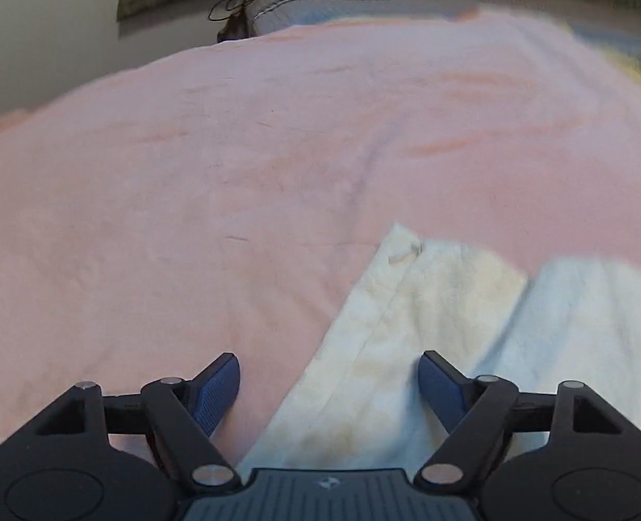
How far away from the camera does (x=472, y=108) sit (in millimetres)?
235

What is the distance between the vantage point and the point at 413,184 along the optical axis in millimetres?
188

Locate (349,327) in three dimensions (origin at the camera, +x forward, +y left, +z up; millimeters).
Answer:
(139, -10, -24)

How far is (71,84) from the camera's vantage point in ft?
3.303

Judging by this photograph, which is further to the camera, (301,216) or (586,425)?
(301,216)

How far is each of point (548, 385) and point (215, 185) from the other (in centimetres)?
18.3

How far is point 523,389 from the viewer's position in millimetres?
115

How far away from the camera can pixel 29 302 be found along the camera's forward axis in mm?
163

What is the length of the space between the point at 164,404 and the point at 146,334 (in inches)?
2.94

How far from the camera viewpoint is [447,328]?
135 mm

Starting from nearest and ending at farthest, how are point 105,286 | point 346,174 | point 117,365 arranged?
point 117,365, point 105,286, point 346,174

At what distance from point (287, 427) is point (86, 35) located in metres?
1.307

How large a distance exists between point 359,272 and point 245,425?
74 millimetres

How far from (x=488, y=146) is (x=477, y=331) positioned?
0.125 m

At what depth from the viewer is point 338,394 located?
0.123 metres

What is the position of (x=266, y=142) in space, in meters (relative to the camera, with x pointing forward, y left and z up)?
(0.224, 0.032, 0.070)

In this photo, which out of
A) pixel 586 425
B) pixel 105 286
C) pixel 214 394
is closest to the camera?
pixel 586 425

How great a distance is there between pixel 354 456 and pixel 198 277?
9.8cm

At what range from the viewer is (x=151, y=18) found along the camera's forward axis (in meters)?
0.923

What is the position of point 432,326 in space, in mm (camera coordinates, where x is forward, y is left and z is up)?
(136, -41, -24)

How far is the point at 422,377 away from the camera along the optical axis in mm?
121

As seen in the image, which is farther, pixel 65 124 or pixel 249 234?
pixel 65 124

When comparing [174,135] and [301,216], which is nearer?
[301,216]
